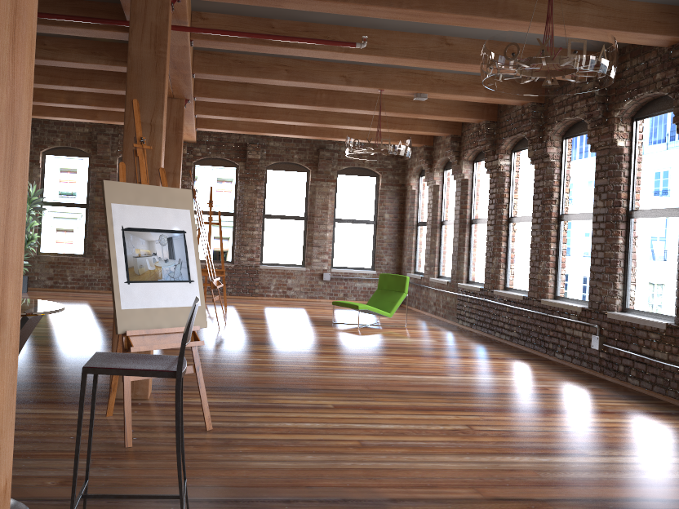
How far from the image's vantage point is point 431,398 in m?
6.07

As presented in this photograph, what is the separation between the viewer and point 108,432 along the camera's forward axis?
4466 mm

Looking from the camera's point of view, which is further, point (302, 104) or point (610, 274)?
point (302, 104)

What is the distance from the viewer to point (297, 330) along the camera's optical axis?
10.00 m

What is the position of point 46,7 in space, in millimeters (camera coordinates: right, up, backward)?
(-2713, 2289, -6553)

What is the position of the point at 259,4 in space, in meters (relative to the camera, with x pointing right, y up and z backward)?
(-0.64, 2.00, -5.72)

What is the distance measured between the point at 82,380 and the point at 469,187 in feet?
31.9

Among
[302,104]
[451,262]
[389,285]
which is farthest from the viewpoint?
[451,262]

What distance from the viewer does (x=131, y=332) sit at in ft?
14.1

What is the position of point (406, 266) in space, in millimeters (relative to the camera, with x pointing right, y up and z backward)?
(1377, -240, -14912)

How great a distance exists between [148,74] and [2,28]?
4.43 metres

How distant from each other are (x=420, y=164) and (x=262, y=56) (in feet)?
20.6

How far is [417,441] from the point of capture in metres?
4.71

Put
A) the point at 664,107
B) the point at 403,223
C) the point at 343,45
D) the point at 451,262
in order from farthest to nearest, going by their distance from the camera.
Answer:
the point at 403,223, the point at 451,262, the point at 664,107, the point at 343,45

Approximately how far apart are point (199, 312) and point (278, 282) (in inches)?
397

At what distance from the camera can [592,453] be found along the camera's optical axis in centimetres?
469

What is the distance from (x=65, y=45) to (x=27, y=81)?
24.4ft

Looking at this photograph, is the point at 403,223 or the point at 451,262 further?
the point at 403,223

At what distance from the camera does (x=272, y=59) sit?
841 cm

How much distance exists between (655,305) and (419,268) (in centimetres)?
760

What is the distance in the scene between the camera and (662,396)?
6.63 meters

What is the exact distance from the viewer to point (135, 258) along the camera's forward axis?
446cm

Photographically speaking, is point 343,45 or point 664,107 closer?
point 343,45
